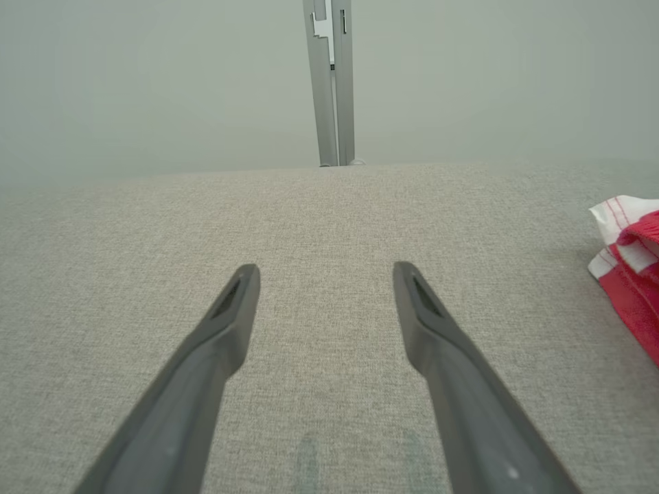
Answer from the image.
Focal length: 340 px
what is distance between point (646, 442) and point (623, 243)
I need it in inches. Straight line: 4.0 inches.
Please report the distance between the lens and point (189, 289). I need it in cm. 23.7 centimetres.
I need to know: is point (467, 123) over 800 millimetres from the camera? no
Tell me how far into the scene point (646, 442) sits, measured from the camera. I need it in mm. About 151 millimetres from the camera.
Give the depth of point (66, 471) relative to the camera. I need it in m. I'd estimate 0.152 metres.
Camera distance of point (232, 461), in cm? Roughly 15.3 centimetres from the viewpoint.
